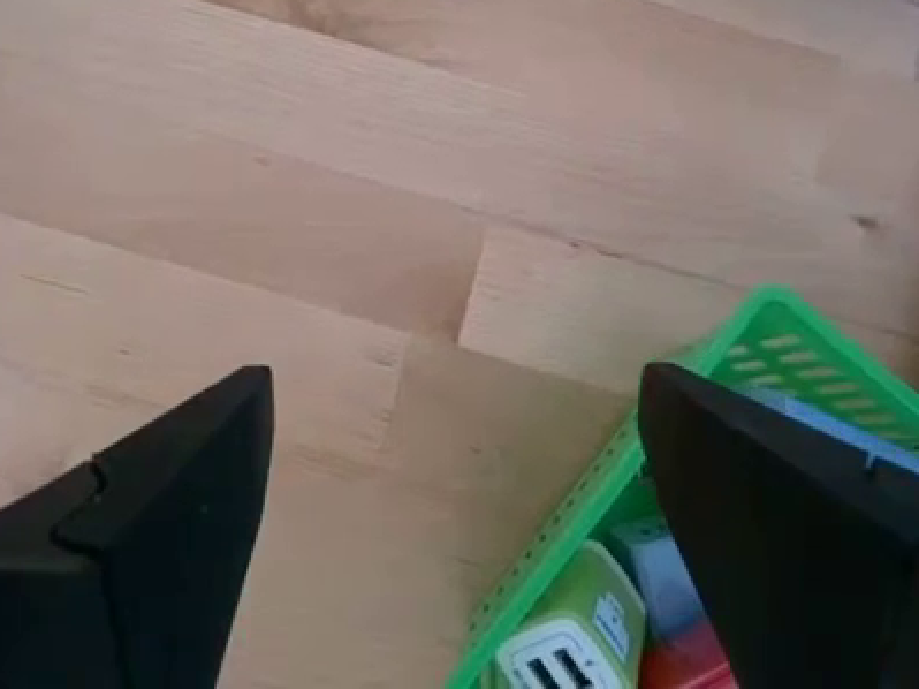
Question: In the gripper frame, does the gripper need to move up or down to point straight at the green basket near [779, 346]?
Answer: Down

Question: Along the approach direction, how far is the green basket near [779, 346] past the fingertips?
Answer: 105mm

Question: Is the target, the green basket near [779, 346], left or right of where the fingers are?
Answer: Right

